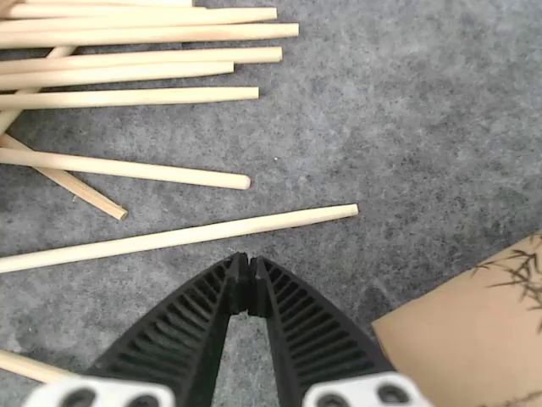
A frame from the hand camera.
Question: Looking at this photo, what's the depth of the long chopstick near (186, 236)? [cm] Use a full sentence.
Answer: The long chopstick near (186, 236) has a depth from the camera of 14.2 centimeters.

Question: How far away does the surface at (468, 263) sit from the point where this was shot? [cm] Use a full sentence.
Answer: From where the picture was taken, the surface at (468, 263) is about 14.1 centimeters away.

Question: Depth to the surface at (83, 199), please. [cm] Use a full sentence.
Answer: The camera is separated from the surface at (83, 199) by 14.9 centimeters.

Question: What's the camera depth reading for the surface at (420, 227)? [cm] Use a full sentence.
Answer: The range from the camera to the surface at (420, 227) is 14.4 centimeters.

